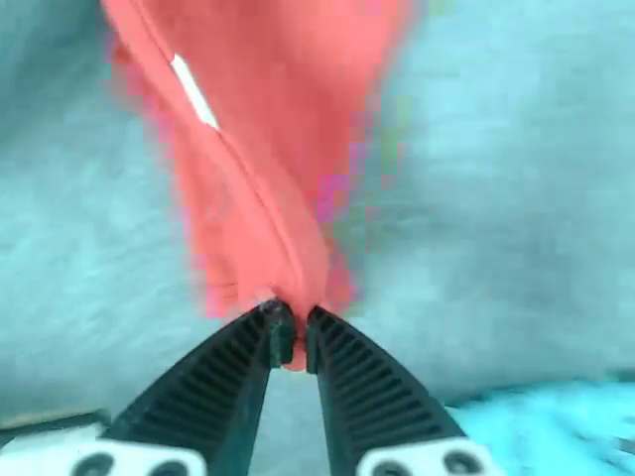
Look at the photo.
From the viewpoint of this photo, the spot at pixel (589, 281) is eleven inches away.
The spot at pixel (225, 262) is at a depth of ten inches.
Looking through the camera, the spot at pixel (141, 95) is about eight inches away.
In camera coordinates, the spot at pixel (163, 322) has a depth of ten inches.
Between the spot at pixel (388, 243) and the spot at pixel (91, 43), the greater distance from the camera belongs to the spot at pixel (388, 243).
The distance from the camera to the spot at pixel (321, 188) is nine inches.
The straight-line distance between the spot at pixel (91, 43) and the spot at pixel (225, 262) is five inches.
